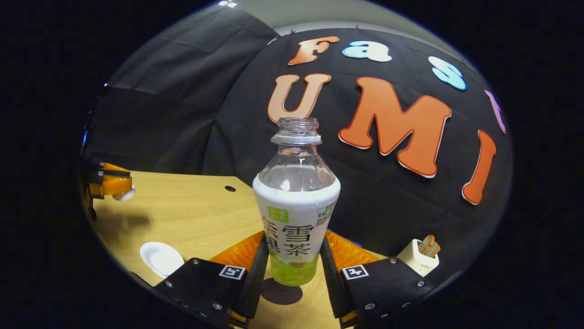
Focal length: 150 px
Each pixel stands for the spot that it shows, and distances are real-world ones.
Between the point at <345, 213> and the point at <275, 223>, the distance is 46 cm.
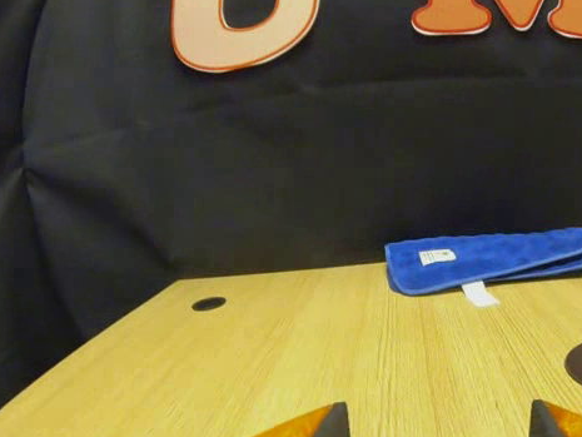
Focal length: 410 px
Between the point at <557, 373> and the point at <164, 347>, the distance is 46 cm.
